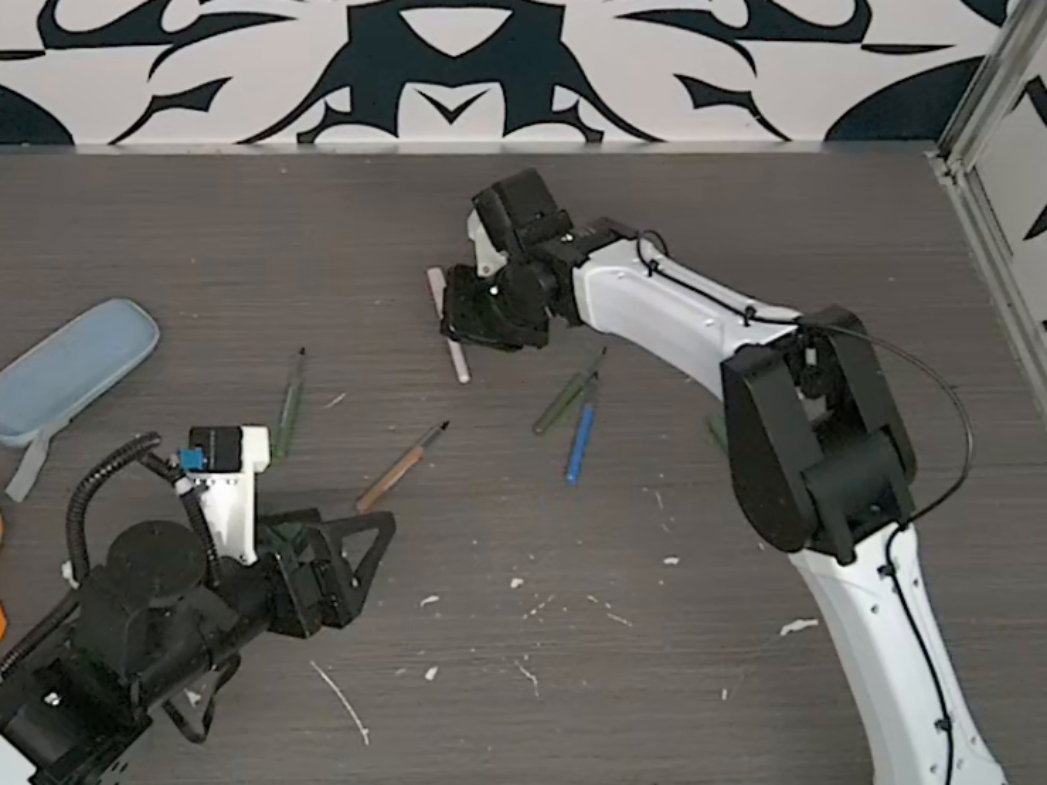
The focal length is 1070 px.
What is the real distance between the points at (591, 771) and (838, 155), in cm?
78.6
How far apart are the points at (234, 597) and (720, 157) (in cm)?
81.6
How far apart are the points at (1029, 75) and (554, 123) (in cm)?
51.6
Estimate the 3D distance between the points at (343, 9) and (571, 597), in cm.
64.1
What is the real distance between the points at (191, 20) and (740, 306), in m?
0.70
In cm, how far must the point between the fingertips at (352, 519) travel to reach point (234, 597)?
12.7
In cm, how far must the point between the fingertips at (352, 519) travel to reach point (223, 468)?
13.0
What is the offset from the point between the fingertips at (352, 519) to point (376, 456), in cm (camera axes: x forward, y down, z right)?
19.2, -1.2, 1.2
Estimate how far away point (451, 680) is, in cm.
86.3
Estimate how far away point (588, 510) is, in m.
0.96
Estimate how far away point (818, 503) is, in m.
0.63
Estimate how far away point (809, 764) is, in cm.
82.7
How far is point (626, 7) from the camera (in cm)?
114.0
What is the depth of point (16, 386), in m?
1.01
